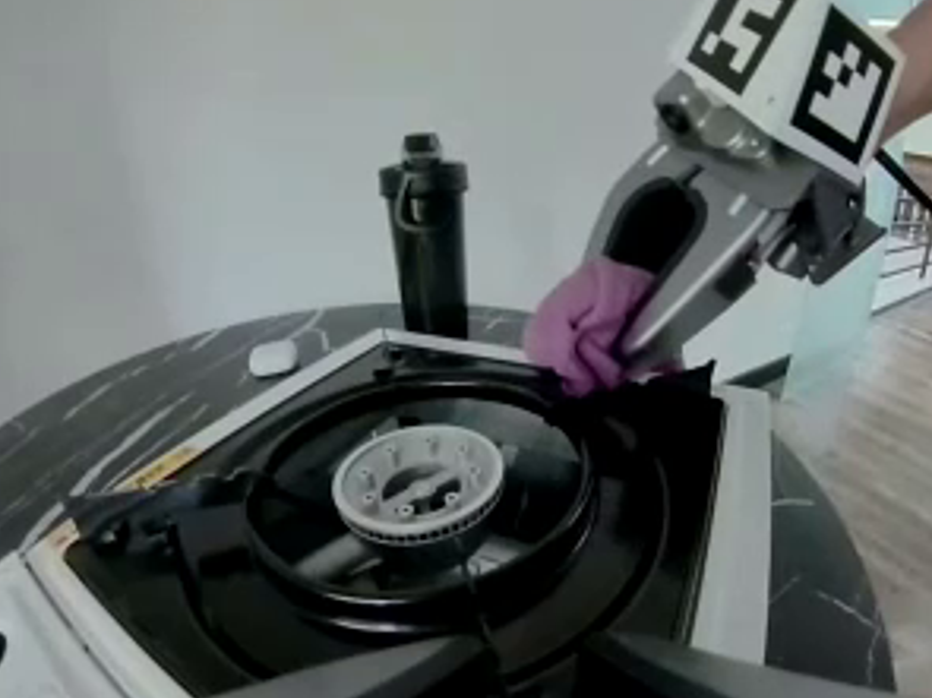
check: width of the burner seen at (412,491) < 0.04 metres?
no

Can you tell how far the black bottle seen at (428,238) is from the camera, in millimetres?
452 millimetres

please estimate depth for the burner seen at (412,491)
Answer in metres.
0.188 metres

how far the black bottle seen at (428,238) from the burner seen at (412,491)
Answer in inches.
13.2 inches

